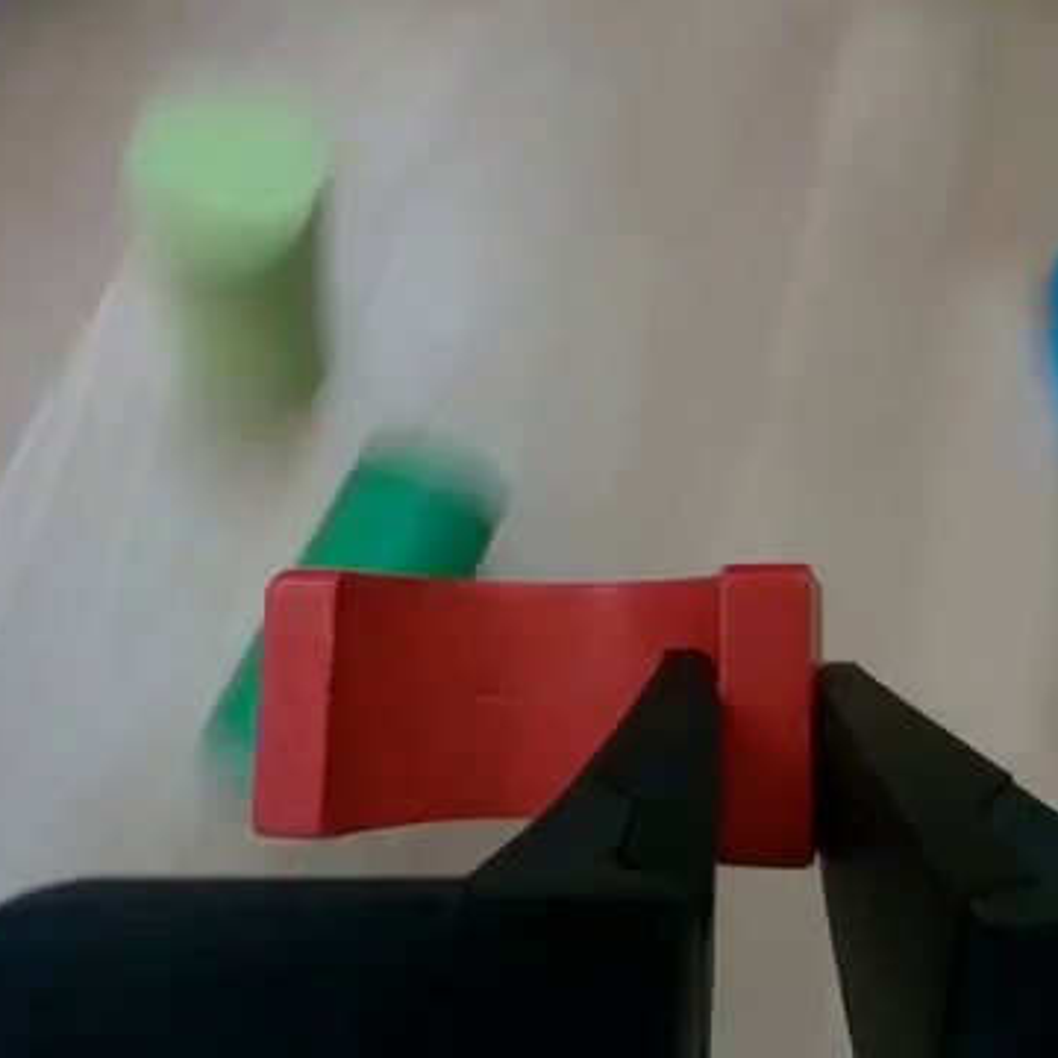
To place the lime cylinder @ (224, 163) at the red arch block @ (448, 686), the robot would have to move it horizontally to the right in the image.
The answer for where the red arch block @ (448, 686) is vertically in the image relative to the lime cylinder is down.
